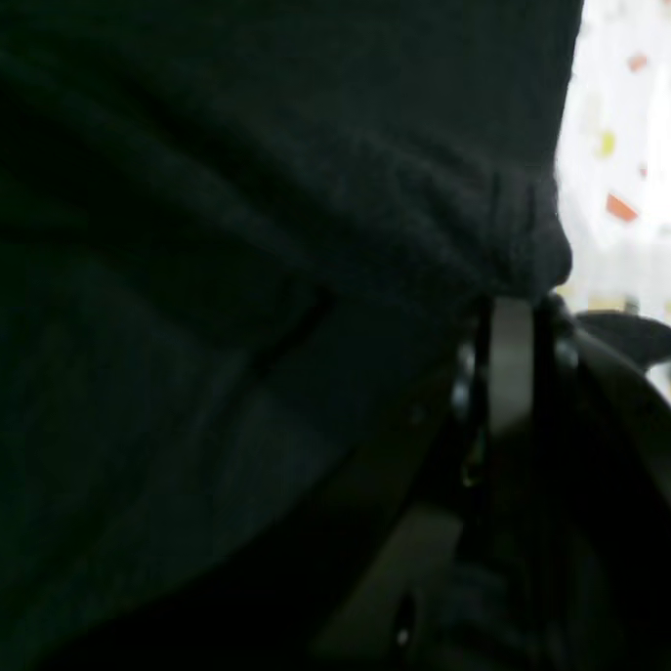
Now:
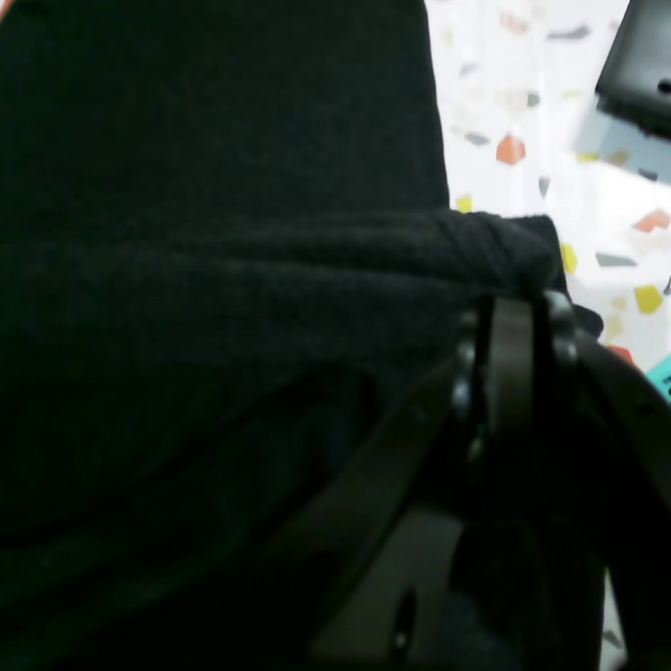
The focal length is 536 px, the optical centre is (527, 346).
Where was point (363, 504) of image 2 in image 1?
on the gripper
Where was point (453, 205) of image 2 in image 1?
hidden
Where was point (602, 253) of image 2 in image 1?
out of view
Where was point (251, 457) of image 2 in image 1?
out of view
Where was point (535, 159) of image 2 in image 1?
hidden
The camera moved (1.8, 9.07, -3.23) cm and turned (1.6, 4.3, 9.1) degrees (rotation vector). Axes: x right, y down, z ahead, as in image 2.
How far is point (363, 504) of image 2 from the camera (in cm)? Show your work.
Same point in image 1: it moves with the camera, so can't triangulate
Depth by eye ~ 6.5 cm
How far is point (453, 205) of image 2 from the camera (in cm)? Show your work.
Same point in image 1: hidden, so can't triangulate
Depth by eye ~ 21.8 cm
